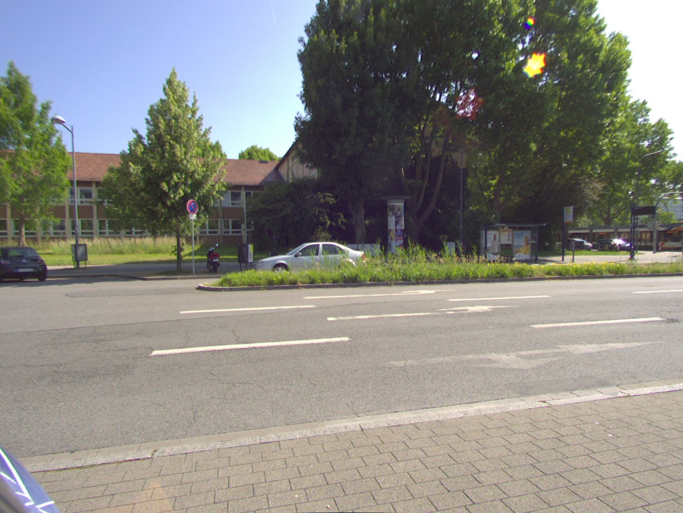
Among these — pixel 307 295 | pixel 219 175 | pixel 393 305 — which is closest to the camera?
pixel 393 305

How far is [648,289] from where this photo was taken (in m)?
12.3

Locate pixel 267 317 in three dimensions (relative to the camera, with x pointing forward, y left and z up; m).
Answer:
(8.37, 1.45, -1.16)

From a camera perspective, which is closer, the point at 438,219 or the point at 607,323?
the point at 607,323

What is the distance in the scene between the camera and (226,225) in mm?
61766

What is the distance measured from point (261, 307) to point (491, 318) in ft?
15.9

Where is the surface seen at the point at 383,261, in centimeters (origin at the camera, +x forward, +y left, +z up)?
(1443, -145, -17)

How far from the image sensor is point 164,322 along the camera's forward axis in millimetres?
8025

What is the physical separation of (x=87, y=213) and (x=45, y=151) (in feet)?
51.8

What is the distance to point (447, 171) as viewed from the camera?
39.8m

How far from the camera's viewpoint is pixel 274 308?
939 cm

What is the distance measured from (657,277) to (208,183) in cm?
1853

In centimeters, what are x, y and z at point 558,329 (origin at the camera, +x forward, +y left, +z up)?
(721, -371, -121)

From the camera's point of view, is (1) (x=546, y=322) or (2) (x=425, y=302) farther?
(2) (x=425, y=302)

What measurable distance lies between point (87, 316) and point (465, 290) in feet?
30.8

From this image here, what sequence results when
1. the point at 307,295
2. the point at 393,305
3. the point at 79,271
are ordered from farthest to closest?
the point at 79,271
the point at 307,295
the point at 393,305

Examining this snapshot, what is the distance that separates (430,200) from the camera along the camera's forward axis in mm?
38130

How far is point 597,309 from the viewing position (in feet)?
29.8

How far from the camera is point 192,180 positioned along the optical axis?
67.6 feet

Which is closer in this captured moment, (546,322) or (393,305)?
(546,322)

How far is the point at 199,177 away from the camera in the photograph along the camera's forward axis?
62.6 feet

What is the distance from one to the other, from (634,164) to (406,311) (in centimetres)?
4741

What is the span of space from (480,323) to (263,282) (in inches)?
271
